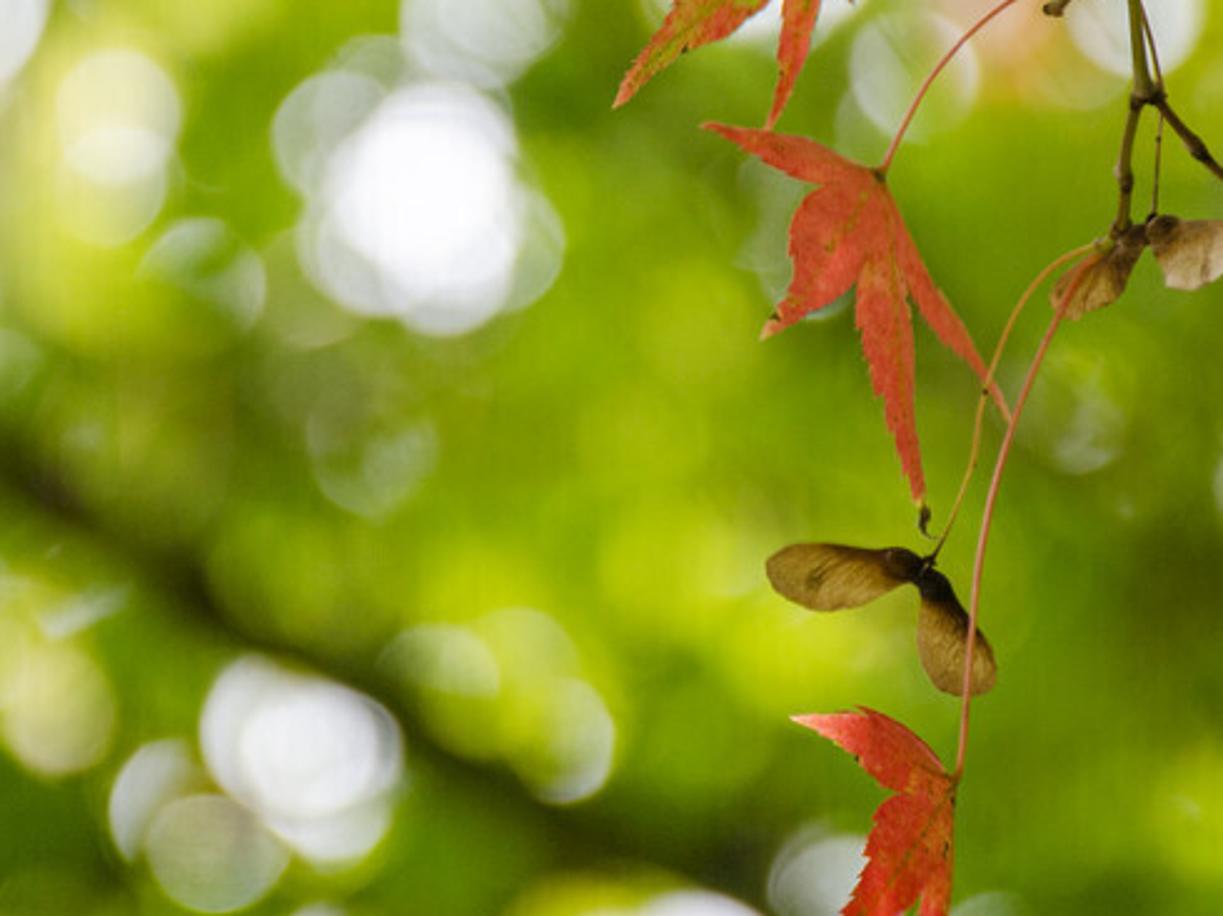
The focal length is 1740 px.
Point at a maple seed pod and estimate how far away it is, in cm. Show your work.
Location: (874, 580)
Edges: (784, 547), (992, 657)
Size in pixels = sqrt((992 - 784)^2 + (657 - 547)^2) = 235 px
Real size: about 2.5 cm
Depth = focal length * real size / size in pixels = 1740 * 2.5 / 235 = 18.5 cm
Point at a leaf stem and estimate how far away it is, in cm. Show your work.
Location: (987, 520)
Edges: (952, 779), (1069, 253)
Size in pixels = sqrt((1069 - 952)^2 + (779 - 253)^2) = 539 px
Real size: about 5.6 cm
Depth = focal length * real size / size in pixels = 1740 * 5.6 / 539 = 18.1 cm
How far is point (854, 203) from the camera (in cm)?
20.4
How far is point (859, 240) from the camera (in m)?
0.204
